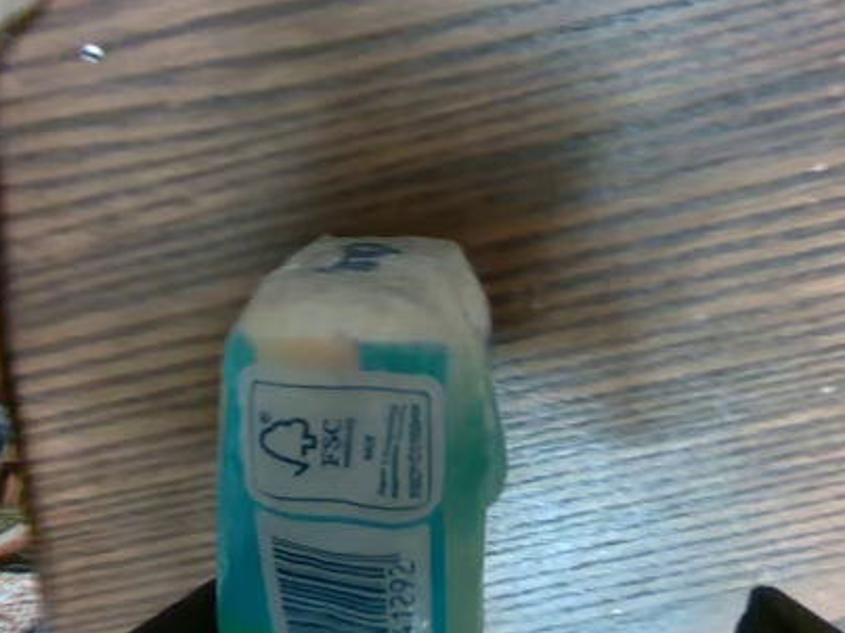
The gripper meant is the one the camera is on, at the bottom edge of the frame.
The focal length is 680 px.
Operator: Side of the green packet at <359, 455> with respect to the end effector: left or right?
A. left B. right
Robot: A.
